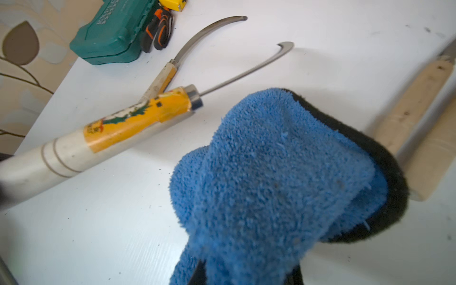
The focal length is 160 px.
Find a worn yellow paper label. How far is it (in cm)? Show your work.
Position in the image: (117, 127)
Edge pixels: (131, 106), (142, 130)
Span in the image = √((142 − 131)² + (130 − 106)²) = 26 px
Real span ≈ 2.0 cm
Depth = focal length × real span ÷ span in the image = 160 × 2.0 ÷ 26 = 12.3 cm
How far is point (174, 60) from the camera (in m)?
0.316
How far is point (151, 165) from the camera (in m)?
0.260
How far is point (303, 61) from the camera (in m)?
0.238
